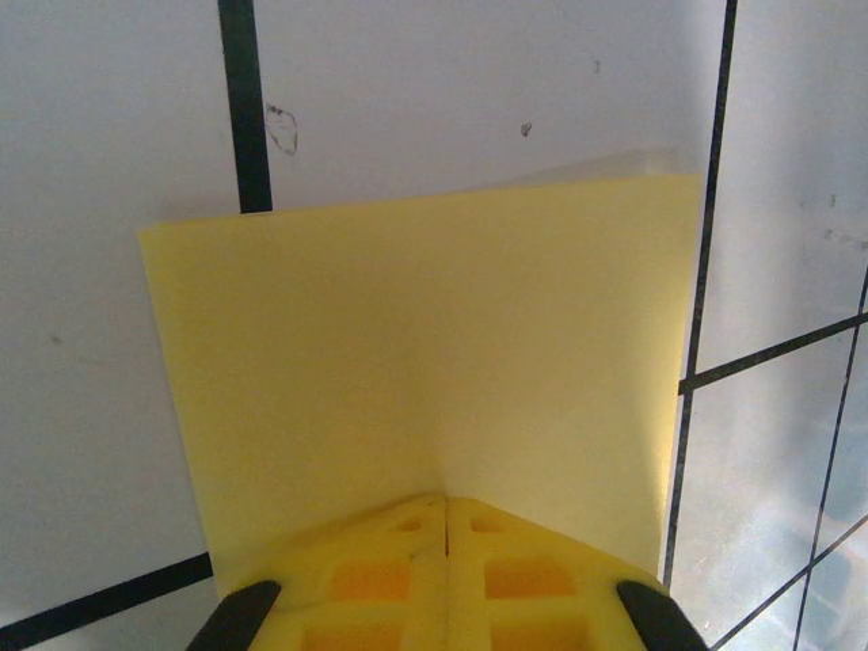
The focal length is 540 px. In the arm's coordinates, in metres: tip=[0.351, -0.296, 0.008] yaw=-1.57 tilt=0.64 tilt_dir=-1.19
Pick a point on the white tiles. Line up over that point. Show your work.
White tiles: at (393, 122)
Where the gripper would land: (439, 524)
Error right in the picture: about -0.009 m
Error up in the picture: about 0.065 m
Picture right, in the arm's axes = (cos(yaw), sin(yaw)) = (cos(-1.57), sin(-1.57)) = (0.001, -1.000)
Picture up, in the arm's axes = (-sin(yaw), cos(yaw)) = (1.000, 0.001)
Move = error right * picture right + error up * picture up = -0.009 * (0.001, -1.000) + 0.065 * (1.000, 0.001) = (0.065, 0.009) m
Goal = tip + move = (0.351, -0.296) + (0.065, 0.009) = (0.416, -0.287) m
Length of the move = sqrt(0.065^2 + 0.009^2) = 0.066 m
Lined up already (within 0.02 m)? 0.066 >= 0.02, so no
